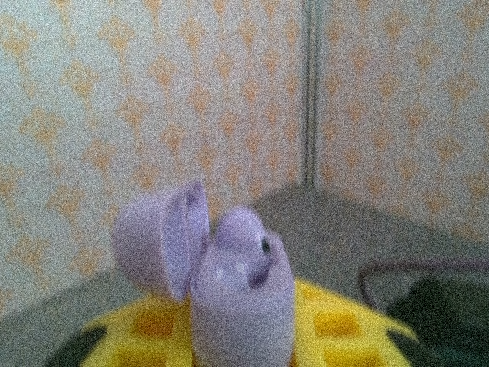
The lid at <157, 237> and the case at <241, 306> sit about 1.9 centimetres from each other.
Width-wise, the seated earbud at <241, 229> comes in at 1.2 centimetres.
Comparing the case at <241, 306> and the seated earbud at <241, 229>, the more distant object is the seated earbud.
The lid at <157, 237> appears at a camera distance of 5.4 centimetres.
